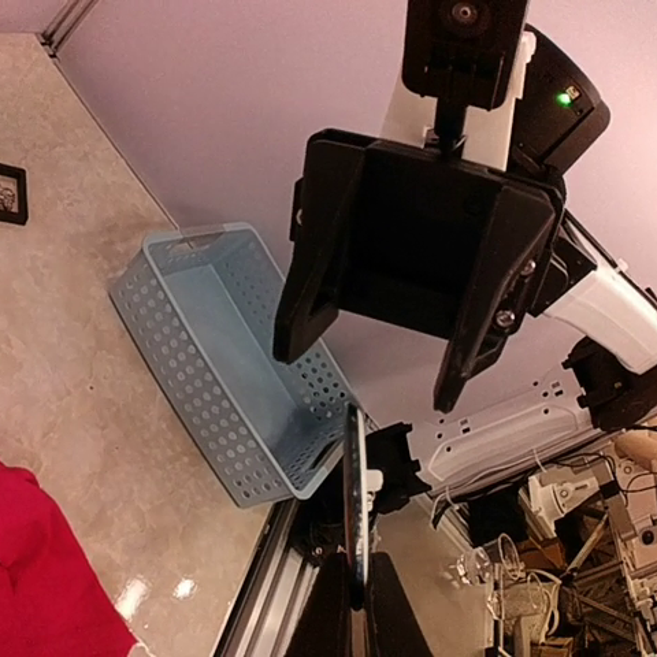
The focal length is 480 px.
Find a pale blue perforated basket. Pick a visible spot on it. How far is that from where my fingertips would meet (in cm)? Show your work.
Where the fingertips would meet: at (346, 572), depth: about 9.3 cm
Pale blue perforated basket: at (196, 300), depth: about 57.2 cm
Ahead = object depth - fingertip depth = 57.2 - 9.3 = 47.9 cm
Right of the fingertips: about -18.3 cm
Down from the fingertips: about -8.2 cm
Straight-line distance = sqrt(ahead^2 + right^2 + down^2) = sqrt(47.9^2 + (-18.3)^2 + (-8.2)^2) = 51.9 cm
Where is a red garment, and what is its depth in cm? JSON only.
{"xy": [4, 585], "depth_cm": 21.1}
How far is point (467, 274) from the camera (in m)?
0.18
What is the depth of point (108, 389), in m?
0.41
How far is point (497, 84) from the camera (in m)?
0.13
